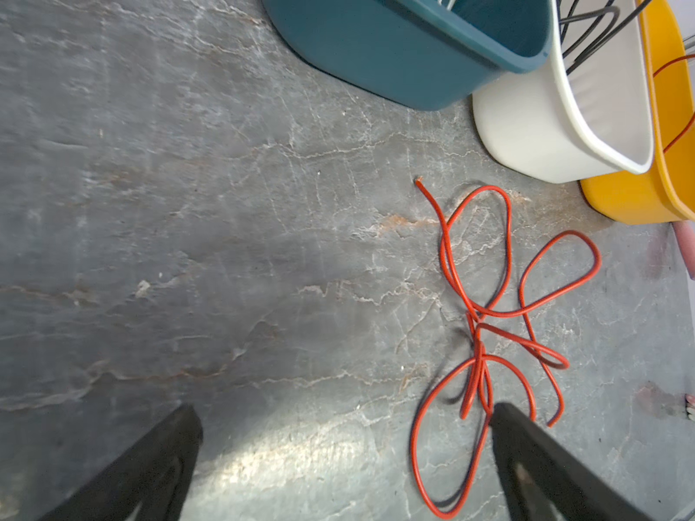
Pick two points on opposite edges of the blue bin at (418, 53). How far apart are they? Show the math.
Physical span ≈ 12.7 cm
Edge pixels: (299, 55), (547, 55)
Apparent span = 547 − 299 = 248 px
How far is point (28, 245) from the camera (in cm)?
9.6
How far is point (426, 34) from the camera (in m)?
0.122
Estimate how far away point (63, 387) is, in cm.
9.7
